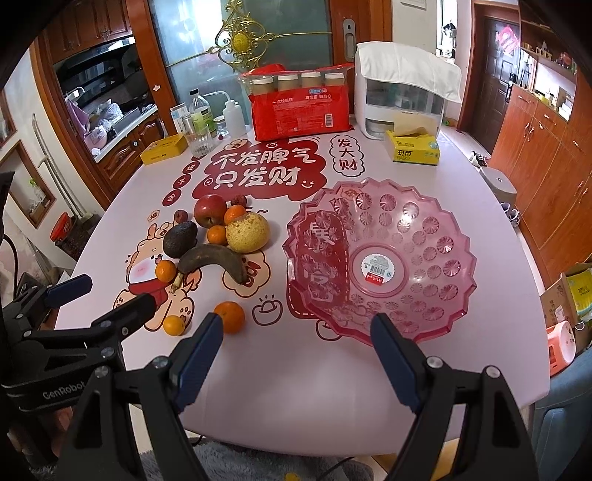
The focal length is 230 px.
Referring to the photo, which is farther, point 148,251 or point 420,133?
point 420,133

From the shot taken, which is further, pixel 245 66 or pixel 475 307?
pixel 245 66

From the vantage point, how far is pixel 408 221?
0.345m

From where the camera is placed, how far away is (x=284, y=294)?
32.8cm

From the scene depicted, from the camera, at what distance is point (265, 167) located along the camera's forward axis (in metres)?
0.524

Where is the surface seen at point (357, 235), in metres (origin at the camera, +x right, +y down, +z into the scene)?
(0.100, -0.032, 0.363)

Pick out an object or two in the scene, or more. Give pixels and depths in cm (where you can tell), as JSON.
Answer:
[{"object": "clear pink fruit bowl", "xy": [414, 207]}, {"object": "loose tangerine", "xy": [230, 316], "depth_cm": 28.0}]

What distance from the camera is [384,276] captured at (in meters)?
0.322

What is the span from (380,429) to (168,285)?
399 mm

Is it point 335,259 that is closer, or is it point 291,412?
point 291,412

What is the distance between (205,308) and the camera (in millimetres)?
324

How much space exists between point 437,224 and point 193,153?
682mm

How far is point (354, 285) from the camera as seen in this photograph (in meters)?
0.323

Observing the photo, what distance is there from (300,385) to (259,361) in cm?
6.4

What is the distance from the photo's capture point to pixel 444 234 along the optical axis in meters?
0.301

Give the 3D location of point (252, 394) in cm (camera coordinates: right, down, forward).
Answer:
(-5.7, 18.0, 24.8)

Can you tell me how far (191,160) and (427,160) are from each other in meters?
0.682

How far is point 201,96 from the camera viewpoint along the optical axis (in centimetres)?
57.2
